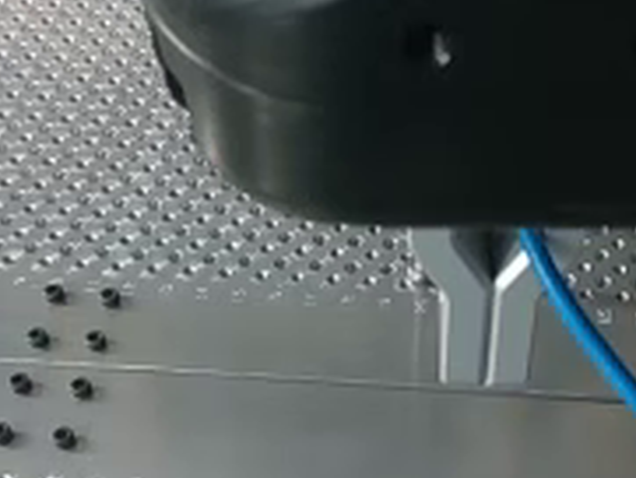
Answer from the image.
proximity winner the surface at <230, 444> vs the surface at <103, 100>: the surface at <230, 444>
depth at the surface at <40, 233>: 25 inches
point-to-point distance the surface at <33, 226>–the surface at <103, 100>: 5 inches
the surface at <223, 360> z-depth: 22 inches
